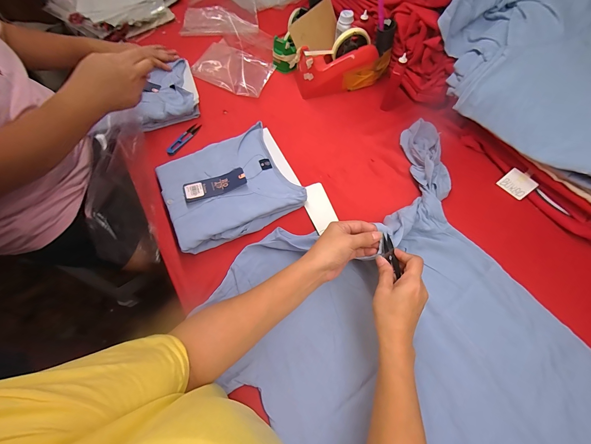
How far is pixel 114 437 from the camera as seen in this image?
17.0 centimetres

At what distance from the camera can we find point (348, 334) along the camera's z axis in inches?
16.89

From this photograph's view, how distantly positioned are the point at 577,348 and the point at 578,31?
51.3 centimetres

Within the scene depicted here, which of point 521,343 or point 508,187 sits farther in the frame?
point 508,187

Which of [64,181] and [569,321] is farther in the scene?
[64,181]

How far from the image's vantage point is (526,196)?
1.719 ft

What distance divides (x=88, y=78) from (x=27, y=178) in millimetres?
226

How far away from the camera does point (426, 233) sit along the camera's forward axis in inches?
19.21

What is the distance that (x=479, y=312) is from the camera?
1.402 feet

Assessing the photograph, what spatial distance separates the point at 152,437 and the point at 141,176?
48.3 cm

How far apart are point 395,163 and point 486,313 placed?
0.32m

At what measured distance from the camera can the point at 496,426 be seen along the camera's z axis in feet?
1.21

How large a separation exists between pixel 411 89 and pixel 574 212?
16.12 inches

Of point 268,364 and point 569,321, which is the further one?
point 569,321

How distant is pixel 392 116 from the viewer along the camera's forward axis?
2.048ft

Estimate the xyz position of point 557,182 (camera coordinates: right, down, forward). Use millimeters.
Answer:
(470, -71, 462)

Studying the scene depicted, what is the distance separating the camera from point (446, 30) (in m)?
0.50

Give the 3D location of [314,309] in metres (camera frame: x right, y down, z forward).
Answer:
(0.033, 0.150, 0.442)

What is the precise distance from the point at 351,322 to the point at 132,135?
0.58 m

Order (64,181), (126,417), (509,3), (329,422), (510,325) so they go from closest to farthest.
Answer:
(126,417)
(329,422)
(510,325)
(509,3)
(64,181)

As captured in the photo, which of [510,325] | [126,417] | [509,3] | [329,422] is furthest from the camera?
[509,3]

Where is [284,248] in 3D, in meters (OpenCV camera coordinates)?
(-0.020, 0.048, 0.477)

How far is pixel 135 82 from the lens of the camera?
1.526 feet
